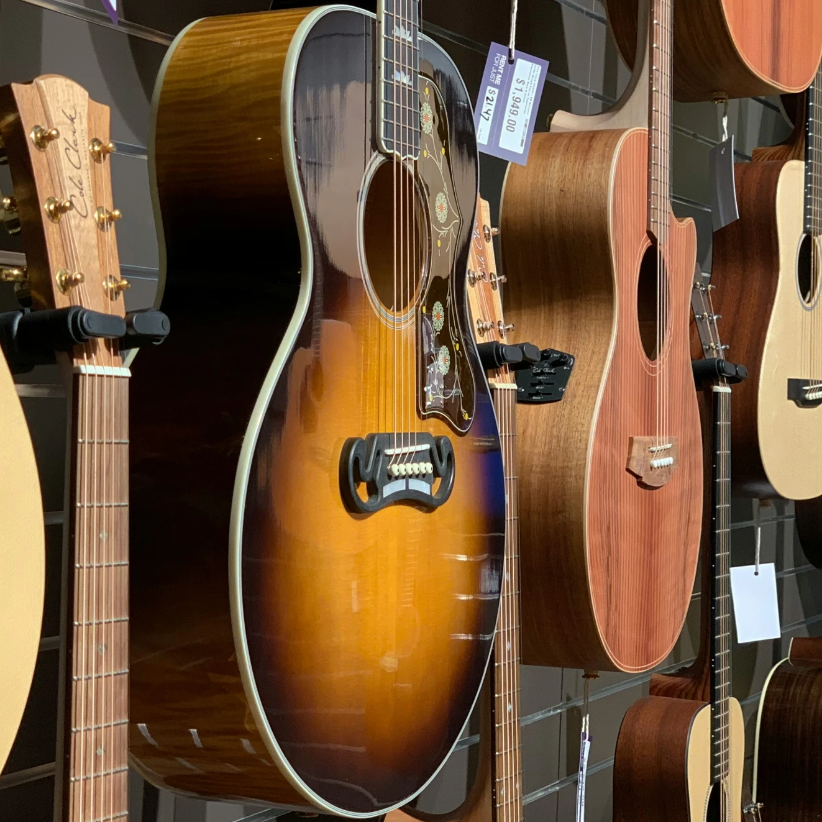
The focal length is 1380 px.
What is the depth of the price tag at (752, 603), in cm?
211.5
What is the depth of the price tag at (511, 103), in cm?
151.8
